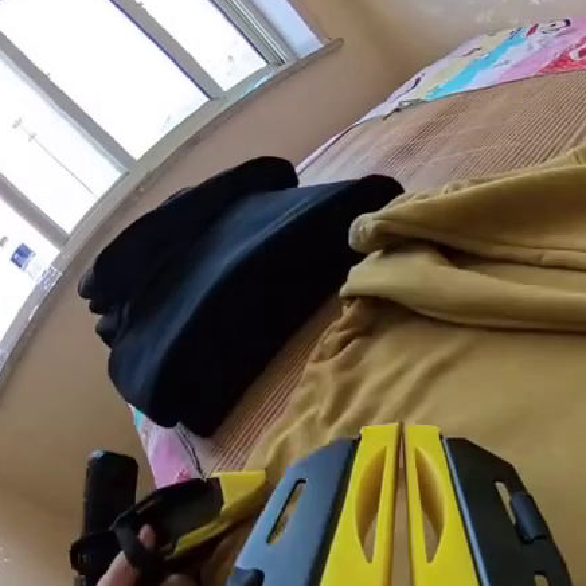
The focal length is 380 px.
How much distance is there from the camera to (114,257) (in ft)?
1.906

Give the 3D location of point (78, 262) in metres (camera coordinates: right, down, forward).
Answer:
(-0.794, -0.165, 1.376)

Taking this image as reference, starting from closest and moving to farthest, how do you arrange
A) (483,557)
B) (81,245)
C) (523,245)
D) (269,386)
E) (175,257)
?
(483,557)
(523,245)
(269,386)
(175,257)
(81,245)

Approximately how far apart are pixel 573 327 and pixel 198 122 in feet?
5.430

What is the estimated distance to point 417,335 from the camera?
27.9cm

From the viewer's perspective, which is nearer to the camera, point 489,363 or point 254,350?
point 489,363

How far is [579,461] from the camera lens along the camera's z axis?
5.28 inches

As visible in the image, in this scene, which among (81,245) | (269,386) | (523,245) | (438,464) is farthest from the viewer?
(81,245)

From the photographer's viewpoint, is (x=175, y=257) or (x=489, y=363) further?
(x=175, y=257)

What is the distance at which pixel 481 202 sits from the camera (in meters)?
0.273

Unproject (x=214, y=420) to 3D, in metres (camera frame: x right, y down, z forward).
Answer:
(-0.091, 0.134, 0.408)

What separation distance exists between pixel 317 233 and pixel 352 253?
5.0 cm

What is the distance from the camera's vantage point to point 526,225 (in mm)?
262

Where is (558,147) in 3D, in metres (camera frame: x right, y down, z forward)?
(0.287, -0.200, 0.379)

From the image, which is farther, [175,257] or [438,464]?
[175,257]

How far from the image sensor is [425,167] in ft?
1.819

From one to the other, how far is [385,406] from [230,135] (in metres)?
1.503

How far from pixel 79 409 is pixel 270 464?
1.410 m

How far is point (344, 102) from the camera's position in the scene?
1676 mm

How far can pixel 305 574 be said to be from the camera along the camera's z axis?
61 millimetres

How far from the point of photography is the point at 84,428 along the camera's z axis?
138.6 cm

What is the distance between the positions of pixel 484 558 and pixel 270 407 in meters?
0.316

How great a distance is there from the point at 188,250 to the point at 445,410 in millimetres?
466
